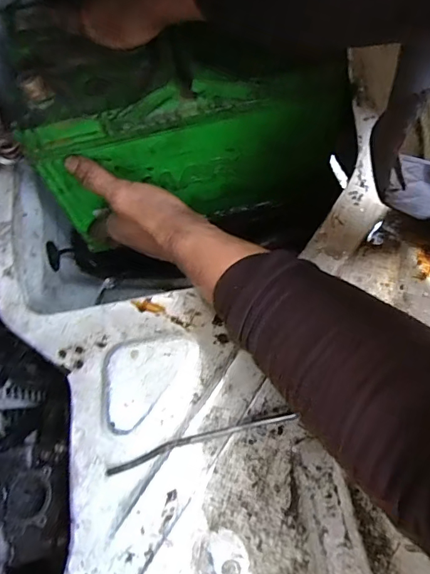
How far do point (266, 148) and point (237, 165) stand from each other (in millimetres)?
36

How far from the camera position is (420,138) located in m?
0.408

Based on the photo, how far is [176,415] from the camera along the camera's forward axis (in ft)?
1.239

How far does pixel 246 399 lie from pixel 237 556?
4.35 inches

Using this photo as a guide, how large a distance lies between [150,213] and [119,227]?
41mm

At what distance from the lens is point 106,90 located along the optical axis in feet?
1.315

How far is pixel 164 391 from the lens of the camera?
38.2cm

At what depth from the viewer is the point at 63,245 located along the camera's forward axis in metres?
0.560

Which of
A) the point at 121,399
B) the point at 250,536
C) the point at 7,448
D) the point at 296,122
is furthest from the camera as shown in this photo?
the point at 7,448

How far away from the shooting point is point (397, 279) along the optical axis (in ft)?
1.319

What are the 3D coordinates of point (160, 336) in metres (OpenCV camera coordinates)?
(-0.047, 0.043, 0.408)

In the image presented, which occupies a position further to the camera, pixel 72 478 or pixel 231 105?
pixel 231 105

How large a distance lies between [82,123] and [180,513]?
321 millimetres

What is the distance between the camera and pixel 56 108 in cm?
39.2

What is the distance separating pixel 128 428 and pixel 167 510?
2.62 inches

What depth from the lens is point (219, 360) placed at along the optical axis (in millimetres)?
397

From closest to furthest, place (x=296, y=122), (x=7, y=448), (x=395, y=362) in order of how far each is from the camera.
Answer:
(x=395, y=362) → (x=296, y=122) → (x=7, y=448)

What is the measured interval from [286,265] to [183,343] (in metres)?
0.119

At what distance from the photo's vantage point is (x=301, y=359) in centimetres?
28.3

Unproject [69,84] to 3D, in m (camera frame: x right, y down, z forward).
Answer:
(-0.125, -0.176, 0.403)

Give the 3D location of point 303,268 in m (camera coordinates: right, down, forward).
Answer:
(0.067, -0.014, 0.346)
